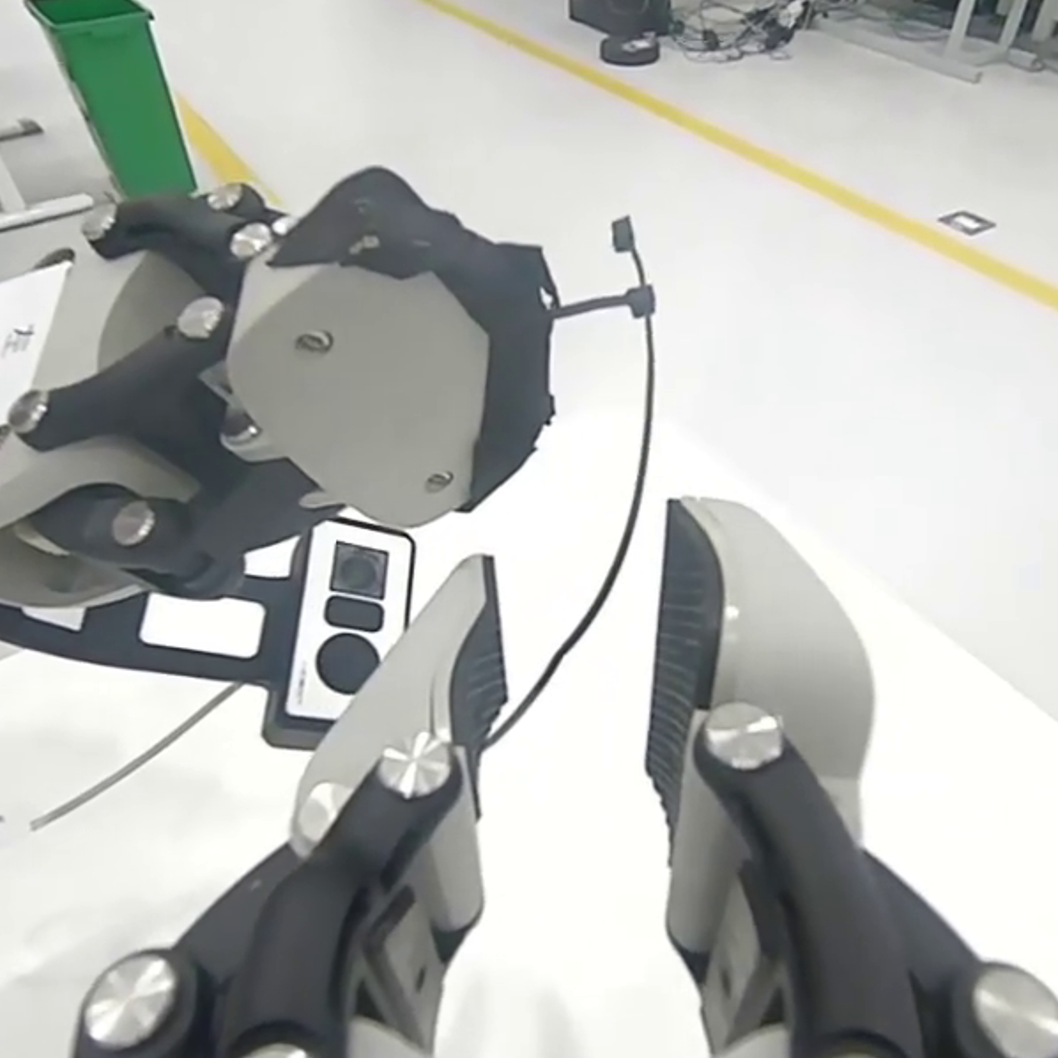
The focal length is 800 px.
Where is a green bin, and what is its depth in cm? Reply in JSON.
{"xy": [101, 36], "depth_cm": 199.5}
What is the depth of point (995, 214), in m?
2.312
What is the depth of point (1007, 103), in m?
2.887
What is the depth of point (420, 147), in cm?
263.1
